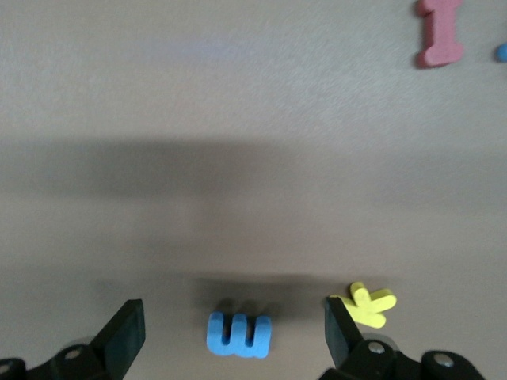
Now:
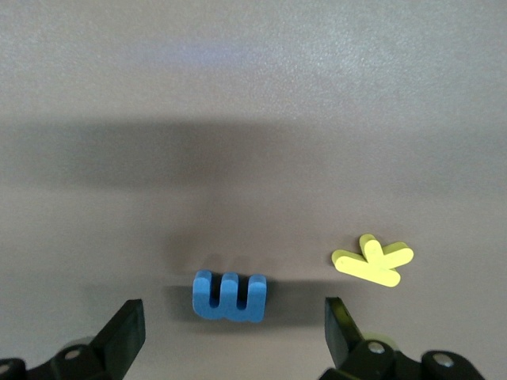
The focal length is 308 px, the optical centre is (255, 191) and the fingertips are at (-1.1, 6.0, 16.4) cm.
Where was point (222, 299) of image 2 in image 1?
[232, 338]
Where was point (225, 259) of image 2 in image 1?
[235, 302]
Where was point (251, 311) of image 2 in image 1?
[257, 348]
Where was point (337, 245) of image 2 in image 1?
[332, 291]
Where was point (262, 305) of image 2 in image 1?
[267, 342]
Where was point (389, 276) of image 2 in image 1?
[376, 319]
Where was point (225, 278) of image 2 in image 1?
[235, 319]
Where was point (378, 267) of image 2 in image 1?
[366, 311]
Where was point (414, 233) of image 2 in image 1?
[397, 282]
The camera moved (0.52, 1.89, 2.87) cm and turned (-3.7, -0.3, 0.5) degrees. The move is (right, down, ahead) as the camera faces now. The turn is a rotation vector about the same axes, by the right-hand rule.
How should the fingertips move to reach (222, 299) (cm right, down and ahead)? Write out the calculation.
In image 1: (232, 338)
Lens distortion: small, but the point shifts too little to triangulate reliably
Depth by eye ≈ 15.1 cm
Right of the camera = (x - centre x) · depth / focal length = (222 - 255) · 15.1 / 308 = -1.6 cm
Down from the camera = (y - centre y) · depth / focal length = (299 - 191) · 15.1 / 308 = 5.3 cm
Offset = (right, down, depth) - fingertips = (-1.6, 5.3, 15.1) - (-1.1, 6.0, 16.4) = (-0.5, -0.7, -1.3) cm
If I closed now, would that point be between the fingertips? yes
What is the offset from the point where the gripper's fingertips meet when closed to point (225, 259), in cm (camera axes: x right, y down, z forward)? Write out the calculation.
In image 1: (235, 302)
Lens distortion: small
Corrected for the turn = (235, 302) rotated by (3.7, 0.3, -0.5) degrees = (238, 280)
Parallax in y = 280 - 259 = 21 px
Pixels from centre = 280 - 191 = 89 px
Depth = (focal length · move down - pixels from centre · move ahead) / parallax = (308 · 1.89 - 89 · 2.87) / 21 = (582.12 - 255.43) / 21 = 326.69 / 21 = 15.6 cm
Right of the camera = (x - centre x) · depth / focal length = (225 - 255) · 15.6 / 308 = -1.5 cm
Down from the camera = (y - centre y) · depth / focal length = (259 - 191) · 15.6 / 308 = 3.4 cm
Offset = (right, down, depth) - fingertips = (-1.5, 3.4, 15.6) - (-1.1, 6.0, 16.4) = (-0.4, -2.6, -0.8) cm
If I closed now, would that point be between the fingertips? no
